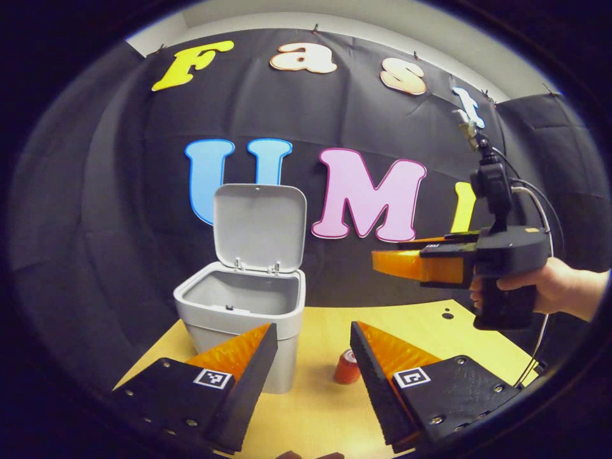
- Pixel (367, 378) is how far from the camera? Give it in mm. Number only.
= 79
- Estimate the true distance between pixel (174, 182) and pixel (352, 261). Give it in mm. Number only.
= 669
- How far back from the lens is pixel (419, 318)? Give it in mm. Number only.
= 632
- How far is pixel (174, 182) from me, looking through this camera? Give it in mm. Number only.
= 550
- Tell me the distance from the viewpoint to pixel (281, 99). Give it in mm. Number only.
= 526
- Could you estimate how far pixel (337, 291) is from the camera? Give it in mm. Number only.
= 707
